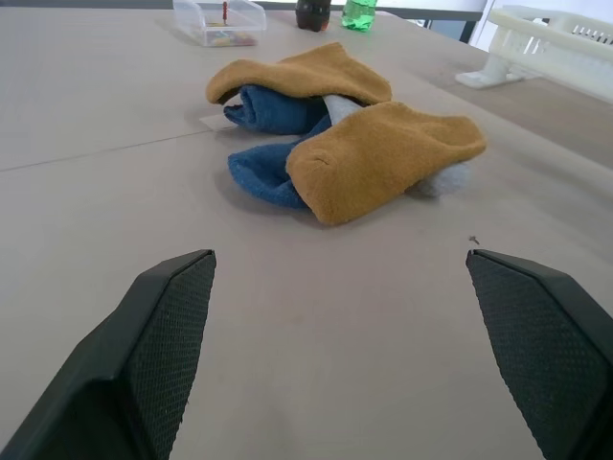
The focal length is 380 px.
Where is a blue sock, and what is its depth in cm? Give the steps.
Position in the image: (266, 110)
Endpoints: (271, 132), (279, 93)
Apparent size = √((279 - 271)² + (132 - 93)²) = 40 px
Actual size ≈ 3.3 cm
Distance = focal length × actual size / apparent size = 380 × 3.3 / 40 = 31.4 cm
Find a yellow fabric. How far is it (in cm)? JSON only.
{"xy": [346, 172], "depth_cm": 24.6}
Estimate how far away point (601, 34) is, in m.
0.564
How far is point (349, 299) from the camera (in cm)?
20.2
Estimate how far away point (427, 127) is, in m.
0.292
